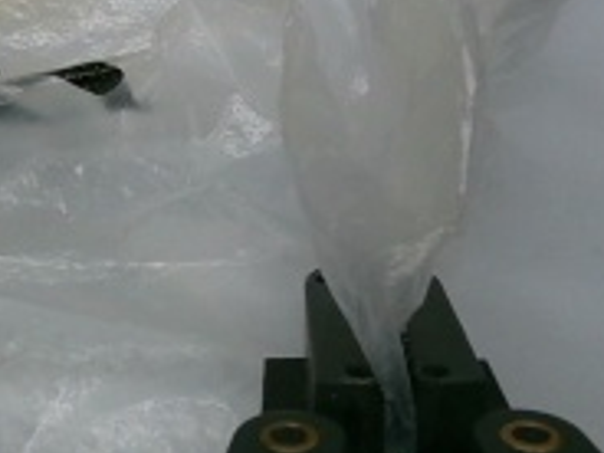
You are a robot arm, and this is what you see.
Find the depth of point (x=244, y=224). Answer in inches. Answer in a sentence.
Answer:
The photo places point (x=244, y=224) at a depth of 5.2 in.
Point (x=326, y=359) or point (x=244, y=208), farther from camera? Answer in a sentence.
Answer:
Between point (x=326, y=359) and point (x=244, y=208), the more distant from the lens is point (x=244, y=208).
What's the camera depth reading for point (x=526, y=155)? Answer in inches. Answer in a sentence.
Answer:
Looking through the camera, point (x=526, y=155) is about 5.0 in away.
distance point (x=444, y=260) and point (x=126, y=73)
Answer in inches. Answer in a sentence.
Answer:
In the real scene, point (x=444, y=260) and point (x=126, y=73) are separated by 3.1 in, point to point.
